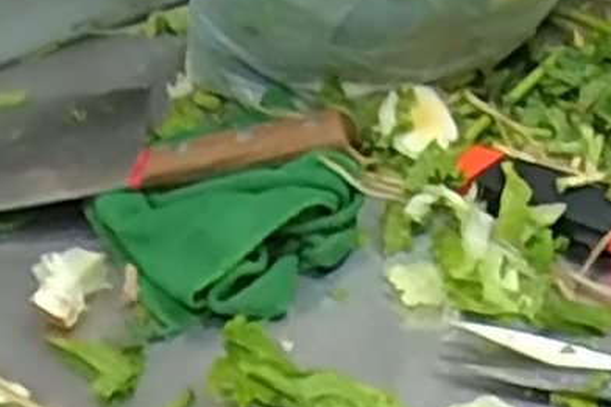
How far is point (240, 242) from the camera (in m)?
0.55
